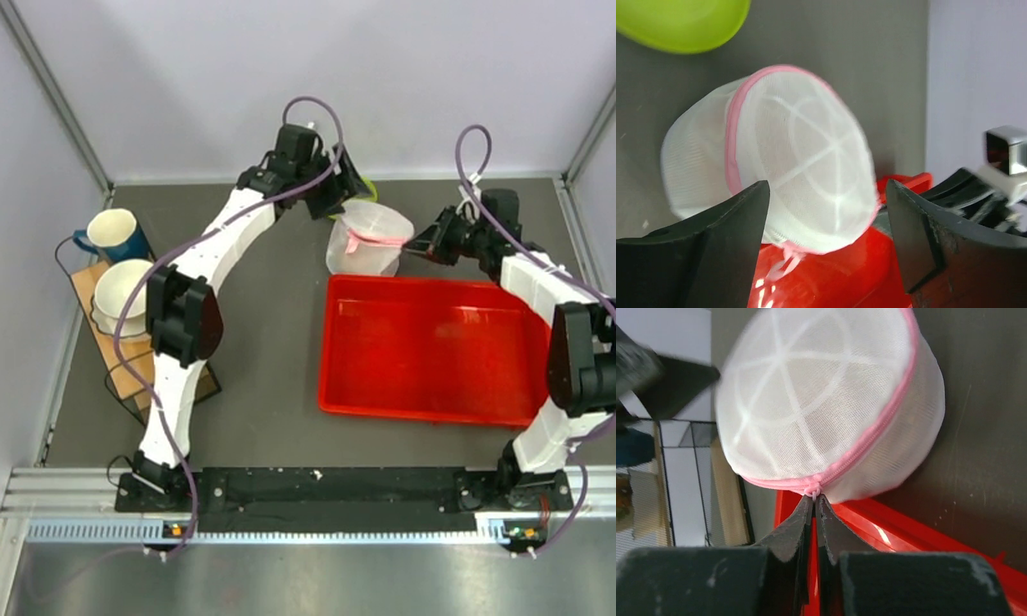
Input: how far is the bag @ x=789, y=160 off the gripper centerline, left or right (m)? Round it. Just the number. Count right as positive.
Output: -0.03
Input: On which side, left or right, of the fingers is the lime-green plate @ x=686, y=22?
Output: left
